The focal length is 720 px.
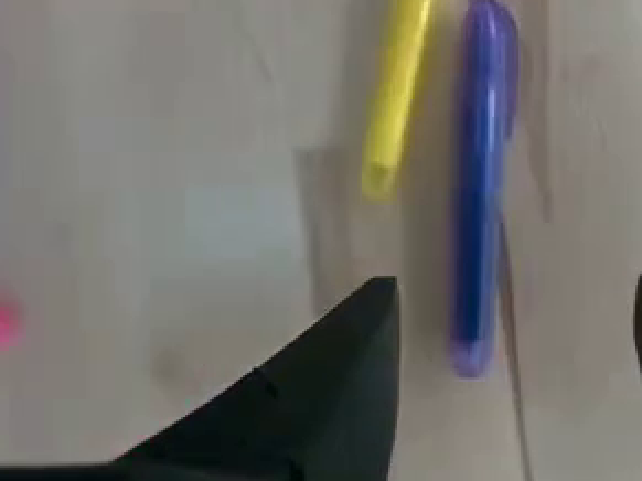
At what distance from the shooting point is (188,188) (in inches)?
6.85

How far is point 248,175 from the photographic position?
0.173m

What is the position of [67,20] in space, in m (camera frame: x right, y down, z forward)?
(-0.057, -0.051, 0.176)

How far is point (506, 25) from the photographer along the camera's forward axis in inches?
6.44

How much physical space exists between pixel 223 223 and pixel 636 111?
0.337 feet

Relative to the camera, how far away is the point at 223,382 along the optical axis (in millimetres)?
174

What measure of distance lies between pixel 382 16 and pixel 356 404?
116 millimetres

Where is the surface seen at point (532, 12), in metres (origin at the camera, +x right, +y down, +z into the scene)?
(0.051, -0.056, 0.167)

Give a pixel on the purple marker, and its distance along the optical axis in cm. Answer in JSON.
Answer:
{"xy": [479, 175], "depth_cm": 16.2}

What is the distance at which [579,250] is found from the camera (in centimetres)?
16.6

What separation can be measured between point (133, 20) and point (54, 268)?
0.059 meters

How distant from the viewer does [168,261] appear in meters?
0.174

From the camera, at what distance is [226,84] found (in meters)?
0.173

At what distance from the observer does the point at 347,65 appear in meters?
0.171

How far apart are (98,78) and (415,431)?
0.360 feet
